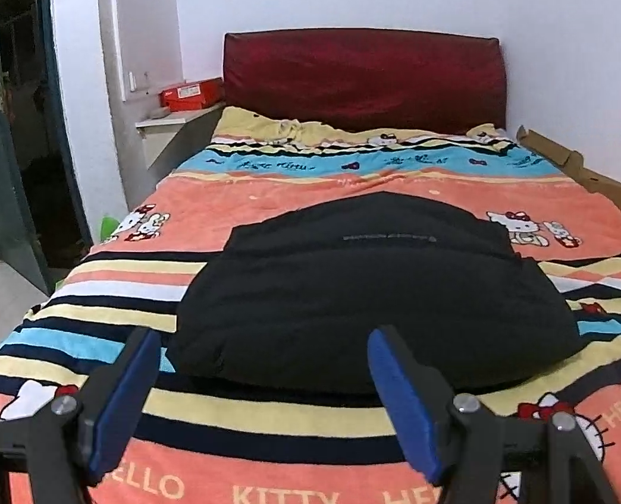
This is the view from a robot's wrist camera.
I want to know how far pixel (210, 100) is from pixel (65, 421). Report lengths in centimeters. Number only.
177.4
What distance is pixel (330, 481) from the camera at (centimeters)? Number only.
29.2
dist pixel (172, 143) to pixel (192, 174) (centimeters)? Number only.
39.7
I want to know how far pixel (192, 174) is from the camera. Report lengths in centimeters. Number only.
120.0
Distance from camera to pixel (210, 100): does it exceed 70 cm?
yes
If you measured from the camera, how much farther would pixel (120, 304) be than pixel (439, 337) (centimeters)? Number only.
18.2
